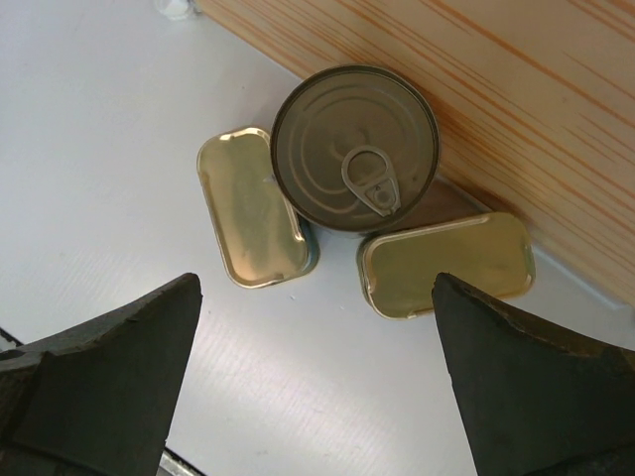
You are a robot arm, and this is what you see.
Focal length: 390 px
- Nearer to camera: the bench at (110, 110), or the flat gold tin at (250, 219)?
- The flat gold tin, I think.
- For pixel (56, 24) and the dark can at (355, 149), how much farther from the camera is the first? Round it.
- Pixel (56, 24) is 13cm farther back.
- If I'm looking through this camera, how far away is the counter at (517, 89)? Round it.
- Around 14cm.
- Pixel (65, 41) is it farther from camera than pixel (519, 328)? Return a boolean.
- true
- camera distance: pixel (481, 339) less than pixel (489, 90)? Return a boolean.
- true
